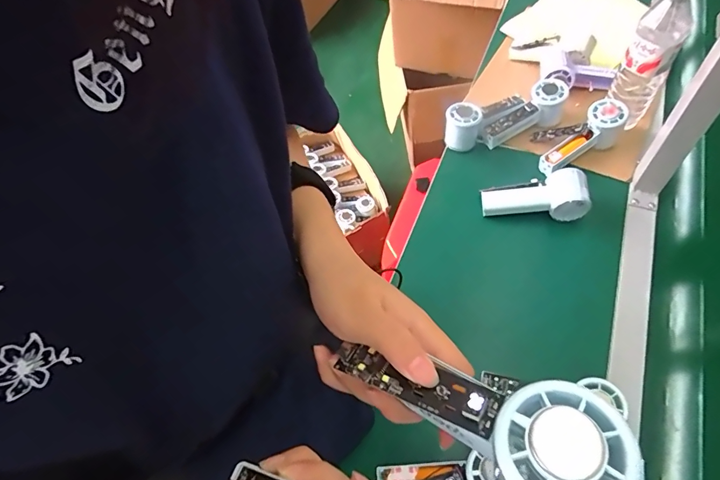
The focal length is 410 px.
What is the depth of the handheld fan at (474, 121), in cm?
68.1
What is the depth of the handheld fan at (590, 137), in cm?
65.6
